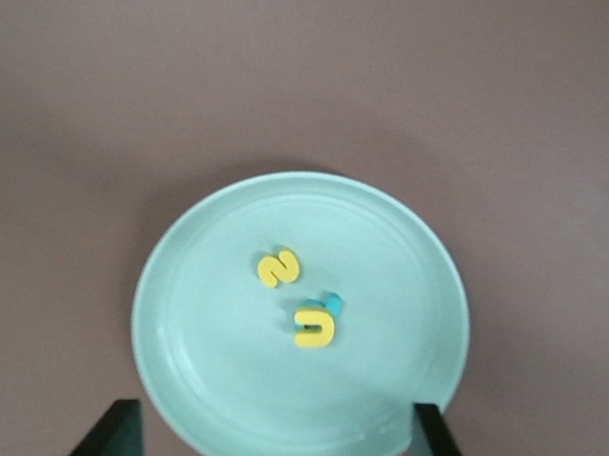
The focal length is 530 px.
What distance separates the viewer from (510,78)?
1.008 feet

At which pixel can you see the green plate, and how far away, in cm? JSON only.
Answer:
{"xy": [216, 403], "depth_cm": 34.6}

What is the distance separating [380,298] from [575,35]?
19.2 centimetres

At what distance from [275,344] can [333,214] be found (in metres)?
0.092

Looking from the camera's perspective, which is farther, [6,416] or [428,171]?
[6,416]

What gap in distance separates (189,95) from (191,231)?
80 mm

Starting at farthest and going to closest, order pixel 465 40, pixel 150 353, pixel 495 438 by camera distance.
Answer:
1. pixel 495 438
2. pixel 150 353
3. pixel 465 40

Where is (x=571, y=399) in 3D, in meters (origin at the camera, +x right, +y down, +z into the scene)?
(0.178, 0.114, 0.350)

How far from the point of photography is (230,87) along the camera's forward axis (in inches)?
12.30

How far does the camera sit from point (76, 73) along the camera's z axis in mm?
313

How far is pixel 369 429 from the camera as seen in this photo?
1.130ft

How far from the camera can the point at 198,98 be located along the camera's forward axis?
12.37 inches

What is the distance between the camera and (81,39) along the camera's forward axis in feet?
1.012

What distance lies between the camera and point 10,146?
0.323 metres

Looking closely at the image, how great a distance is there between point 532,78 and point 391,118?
0.086 m

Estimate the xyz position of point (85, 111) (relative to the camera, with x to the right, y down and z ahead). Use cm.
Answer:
(-13.0, -6.9, 31.8)

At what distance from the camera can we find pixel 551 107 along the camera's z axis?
1.017 feet

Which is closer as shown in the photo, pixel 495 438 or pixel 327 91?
pixel 327 91
